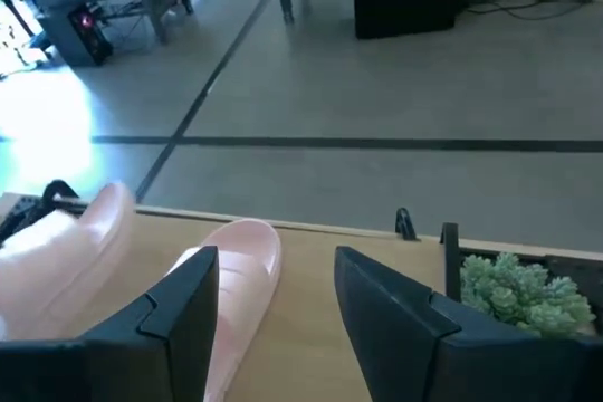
Question: In the camera image, which way should you move to go from the green plant @ [538, 305] toward the pink slide @ [246, 239], right or left?
Answer: left

Question: If the pink slide @ [246, 239] were turned to face away from the green plant @ [538, 305], which way would it face in the image, left or right?
Answer: left

